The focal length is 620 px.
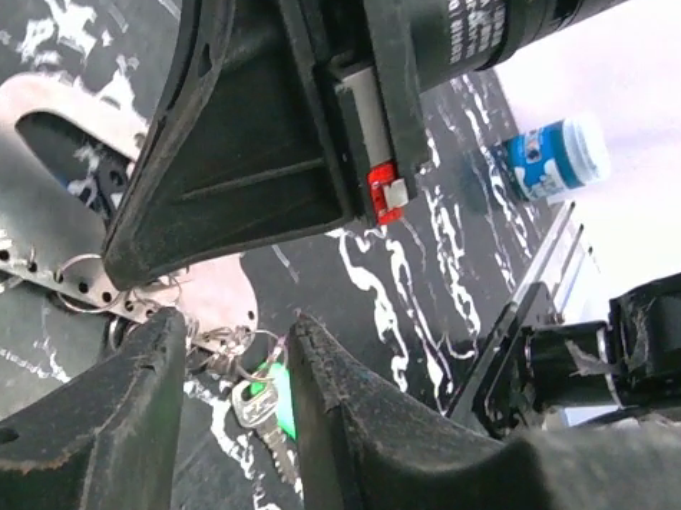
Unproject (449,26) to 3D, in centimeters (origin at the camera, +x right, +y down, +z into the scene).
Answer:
(2.8, -6.1, 17.1)

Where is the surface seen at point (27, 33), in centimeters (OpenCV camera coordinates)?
(-11.5, -8.2, 21.2)

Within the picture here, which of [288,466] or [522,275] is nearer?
[288,466]

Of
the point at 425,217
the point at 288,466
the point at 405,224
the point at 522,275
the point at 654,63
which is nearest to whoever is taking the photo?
the point at 288,466

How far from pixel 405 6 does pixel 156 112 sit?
0.08 metres

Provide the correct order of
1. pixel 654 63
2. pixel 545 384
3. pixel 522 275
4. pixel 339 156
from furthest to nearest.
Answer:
pixel 654 63
pixel 522 275
pixel 545 384
pixel 339 156

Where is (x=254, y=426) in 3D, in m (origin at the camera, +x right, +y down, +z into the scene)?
(-0.037, 0.073, 0.261)

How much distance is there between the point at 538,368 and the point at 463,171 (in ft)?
0.54

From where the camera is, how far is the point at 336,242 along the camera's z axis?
0.35 metres

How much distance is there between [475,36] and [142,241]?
11.3 cm

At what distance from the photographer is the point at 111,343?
212mm

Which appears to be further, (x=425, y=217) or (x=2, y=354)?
(x=425, y=217)

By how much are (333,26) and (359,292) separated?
8.25 inches

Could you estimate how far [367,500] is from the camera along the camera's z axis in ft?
0.20

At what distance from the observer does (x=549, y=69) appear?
2.197ft

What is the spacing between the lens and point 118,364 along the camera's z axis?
100 millimetres

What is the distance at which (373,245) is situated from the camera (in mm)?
378

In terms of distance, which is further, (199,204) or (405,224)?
(405,224)

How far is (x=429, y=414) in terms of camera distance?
8.8cm

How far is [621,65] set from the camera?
0.65 metres

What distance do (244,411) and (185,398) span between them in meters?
0.03

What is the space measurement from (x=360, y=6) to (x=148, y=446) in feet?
0.36

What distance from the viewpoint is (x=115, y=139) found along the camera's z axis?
234mm
